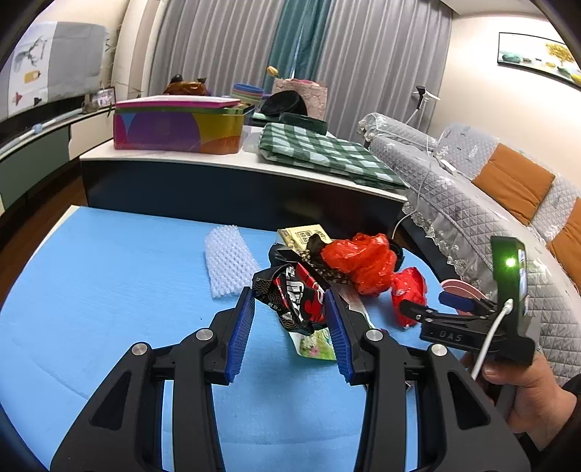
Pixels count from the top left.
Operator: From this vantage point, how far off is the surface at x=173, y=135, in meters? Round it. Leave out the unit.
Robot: 0.29
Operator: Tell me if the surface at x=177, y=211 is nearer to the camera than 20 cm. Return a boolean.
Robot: false
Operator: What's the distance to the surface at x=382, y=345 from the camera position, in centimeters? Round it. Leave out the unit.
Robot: 7
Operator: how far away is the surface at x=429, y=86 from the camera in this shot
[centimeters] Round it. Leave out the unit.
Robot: 163
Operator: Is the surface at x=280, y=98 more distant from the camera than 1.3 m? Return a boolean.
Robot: false
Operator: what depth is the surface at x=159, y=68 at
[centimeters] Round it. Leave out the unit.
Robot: 138
